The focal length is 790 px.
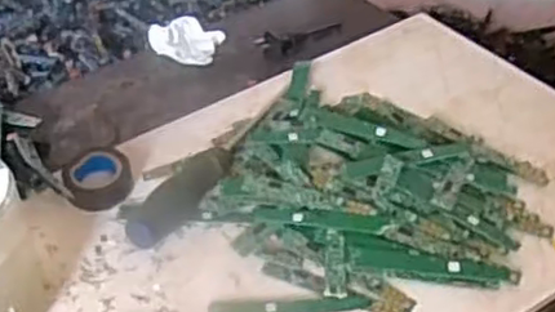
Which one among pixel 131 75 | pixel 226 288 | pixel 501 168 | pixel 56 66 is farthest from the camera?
pixel 56 66

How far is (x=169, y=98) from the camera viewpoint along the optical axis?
2.252ft

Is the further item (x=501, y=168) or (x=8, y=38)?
(x=8, y=38)

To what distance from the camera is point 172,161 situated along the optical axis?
0.609 m

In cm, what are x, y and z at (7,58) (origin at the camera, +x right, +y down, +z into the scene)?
(-49.1, -17.7, 138.9)

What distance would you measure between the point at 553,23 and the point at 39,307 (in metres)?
1.140

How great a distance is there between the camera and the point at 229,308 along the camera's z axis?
0.506 meters

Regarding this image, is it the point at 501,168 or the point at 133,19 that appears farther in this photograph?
the point at 133,19

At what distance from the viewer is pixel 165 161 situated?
0.608 meters

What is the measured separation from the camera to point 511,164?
0.604 m

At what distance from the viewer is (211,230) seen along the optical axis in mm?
557

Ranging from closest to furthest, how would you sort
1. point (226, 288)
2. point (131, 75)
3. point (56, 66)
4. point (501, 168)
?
1. point (226, 288)
2. point (501, 168)
3. point (131, 75)
4. point (56, 66)

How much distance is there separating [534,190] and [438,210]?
0.080 metres

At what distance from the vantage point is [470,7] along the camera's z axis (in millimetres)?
1403

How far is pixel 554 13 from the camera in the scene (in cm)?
138.5

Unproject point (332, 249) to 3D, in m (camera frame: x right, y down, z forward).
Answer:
(0.036, 0.062, 0.537)

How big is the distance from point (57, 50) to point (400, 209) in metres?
0.984

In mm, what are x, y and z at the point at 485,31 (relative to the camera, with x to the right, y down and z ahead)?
(358, -216, 1400)

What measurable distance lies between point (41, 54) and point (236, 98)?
82.8 cm

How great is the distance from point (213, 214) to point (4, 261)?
16.3 centimetres

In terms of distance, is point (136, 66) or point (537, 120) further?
point (136, 66)

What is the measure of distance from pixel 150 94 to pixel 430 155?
250 mm

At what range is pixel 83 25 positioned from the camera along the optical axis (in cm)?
142.2
